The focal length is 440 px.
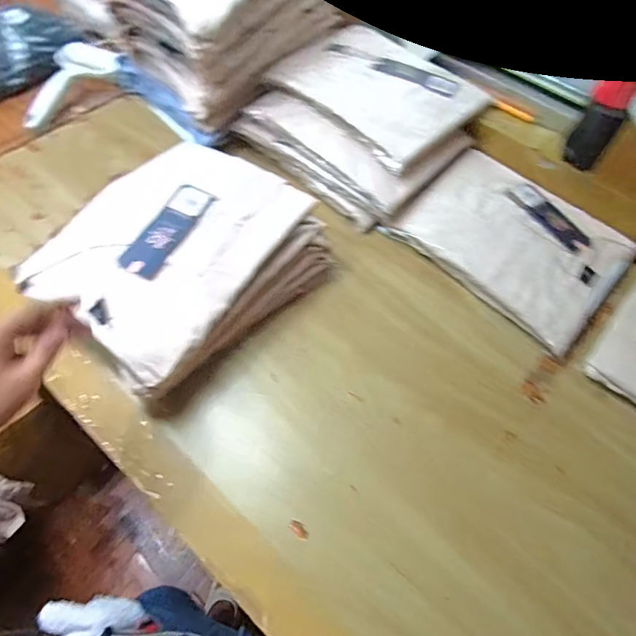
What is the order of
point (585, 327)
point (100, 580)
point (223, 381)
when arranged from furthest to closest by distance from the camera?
1. point (100, 580)
2. point (585, 327)
3. point (223, 381)

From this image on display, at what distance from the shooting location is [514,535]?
16.37 inches

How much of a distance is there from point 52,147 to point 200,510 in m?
0.57

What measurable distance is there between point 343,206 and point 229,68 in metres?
0.23

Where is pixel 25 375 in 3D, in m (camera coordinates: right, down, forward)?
(-0.198, 0.039, 0.295)

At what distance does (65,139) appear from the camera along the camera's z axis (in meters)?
0.65

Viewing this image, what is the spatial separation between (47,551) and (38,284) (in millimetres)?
1039

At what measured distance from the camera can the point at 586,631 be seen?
0.39 metres

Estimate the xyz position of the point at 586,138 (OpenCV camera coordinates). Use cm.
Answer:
(32.8, -21.8, 53.1)

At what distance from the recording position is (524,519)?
0.42 metres

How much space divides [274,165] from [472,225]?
29.7cm

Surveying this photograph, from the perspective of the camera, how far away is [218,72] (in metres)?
0.55

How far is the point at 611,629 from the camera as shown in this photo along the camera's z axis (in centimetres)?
38.7

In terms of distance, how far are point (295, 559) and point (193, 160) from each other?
0.45m

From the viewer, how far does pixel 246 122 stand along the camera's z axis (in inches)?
23.92

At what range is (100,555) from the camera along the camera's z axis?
3.751 ft

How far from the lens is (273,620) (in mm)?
368

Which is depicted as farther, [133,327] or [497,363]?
[497,363]

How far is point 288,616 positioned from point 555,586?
24.7cm

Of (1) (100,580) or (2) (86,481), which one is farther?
(2) (86,481)

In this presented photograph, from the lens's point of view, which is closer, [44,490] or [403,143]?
[403,143]

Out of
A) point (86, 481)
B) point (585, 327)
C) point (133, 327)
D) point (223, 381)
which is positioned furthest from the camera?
point (86, 481)

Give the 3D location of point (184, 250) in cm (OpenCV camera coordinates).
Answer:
(-14.0, -7.1, 45.6)
